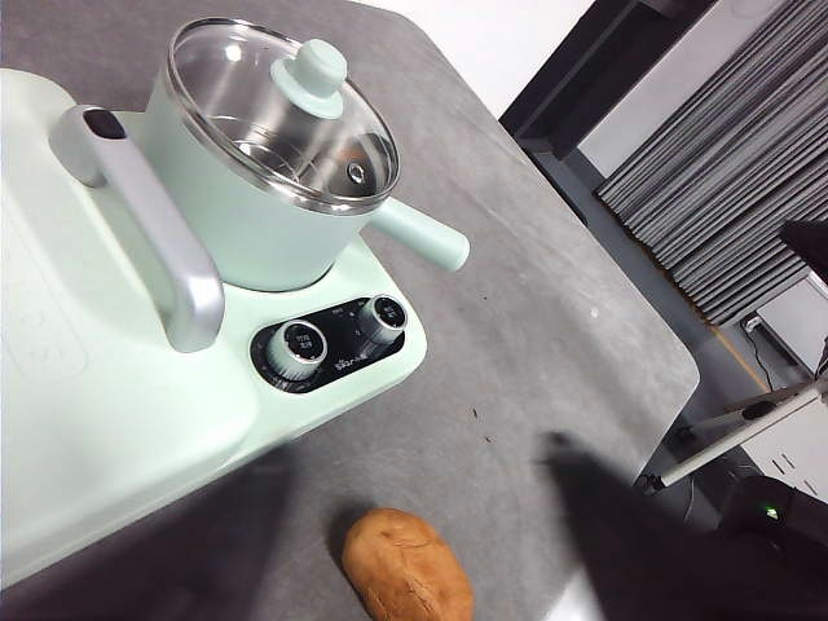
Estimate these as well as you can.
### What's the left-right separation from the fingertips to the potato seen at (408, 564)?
To line the gripper up with the potato seen at (408, 564), it needs to move 0.011 meters to the left.

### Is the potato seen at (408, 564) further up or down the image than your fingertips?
The potato seen at (408, 564) is further down in the image.

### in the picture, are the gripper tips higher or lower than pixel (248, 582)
The gripper tips are higher in the picture.

